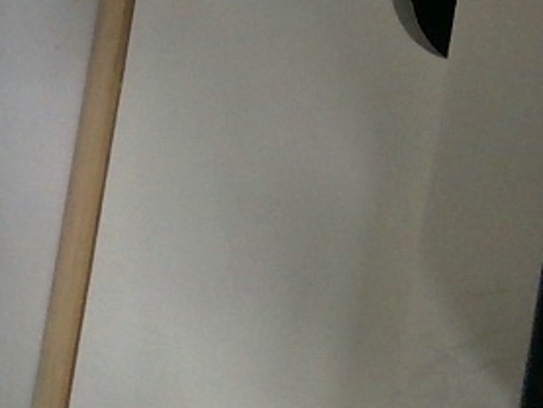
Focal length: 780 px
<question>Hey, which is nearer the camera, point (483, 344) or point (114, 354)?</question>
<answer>point (483, 344)</answer>
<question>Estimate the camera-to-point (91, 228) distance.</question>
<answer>9.3 in</answer>
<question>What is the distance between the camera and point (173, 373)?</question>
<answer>9.0 in</answer>
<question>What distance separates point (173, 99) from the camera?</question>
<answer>9.1 in</answer>
